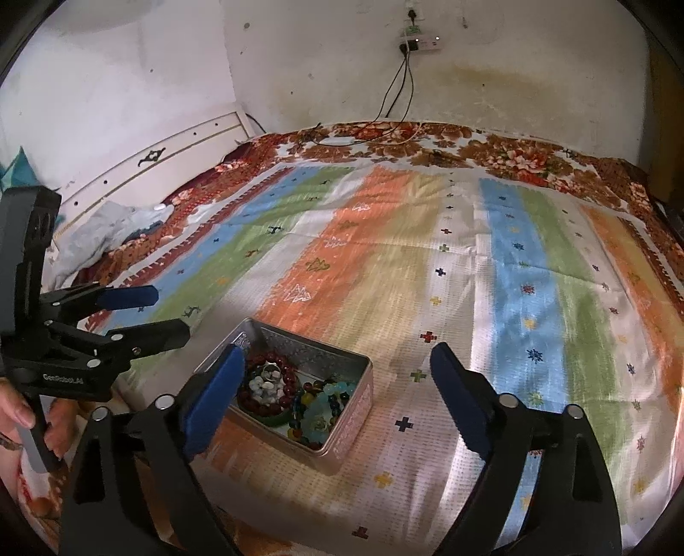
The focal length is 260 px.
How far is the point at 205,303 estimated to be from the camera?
14.57 inches

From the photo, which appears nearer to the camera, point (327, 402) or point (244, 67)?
point (327, 402)

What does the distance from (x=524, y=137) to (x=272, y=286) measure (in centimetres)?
108.7

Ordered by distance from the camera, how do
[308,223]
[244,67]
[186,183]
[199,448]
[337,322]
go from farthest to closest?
[244,67], [186,183], [308,223], [337,322], [199,448]

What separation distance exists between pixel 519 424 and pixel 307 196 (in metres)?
0.65

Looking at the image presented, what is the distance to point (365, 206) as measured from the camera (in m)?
0.56

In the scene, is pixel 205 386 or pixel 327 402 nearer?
pixel 205 386

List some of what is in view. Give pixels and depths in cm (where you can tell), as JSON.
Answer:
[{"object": "beads", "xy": [325, 406], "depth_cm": 23.5}, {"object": "white headboard", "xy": [171, 154], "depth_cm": 85.4}, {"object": "wall socket", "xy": [417, 42]}, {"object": "tin", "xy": [350, 432], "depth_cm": 18.4}, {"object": "red bracelet", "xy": [282, 372]}]

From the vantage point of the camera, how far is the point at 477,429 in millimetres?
65

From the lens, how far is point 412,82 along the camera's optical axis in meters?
0.82

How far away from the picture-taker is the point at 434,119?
2.942 feet

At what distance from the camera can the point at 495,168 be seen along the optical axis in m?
0.68

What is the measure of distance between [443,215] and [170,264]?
0.59 meters

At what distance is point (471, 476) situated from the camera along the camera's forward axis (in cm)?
15.8

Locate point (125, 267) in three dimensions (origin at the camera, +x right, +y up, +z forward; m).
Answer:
(-0.527, 0.030, 0.484)

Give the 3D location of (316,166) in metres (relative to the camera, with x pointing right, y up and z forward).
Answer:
(-0.081, 0.382, 0.825)

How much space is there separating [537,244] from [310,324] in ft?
1.40

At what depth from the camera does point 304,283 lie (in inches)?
15.44
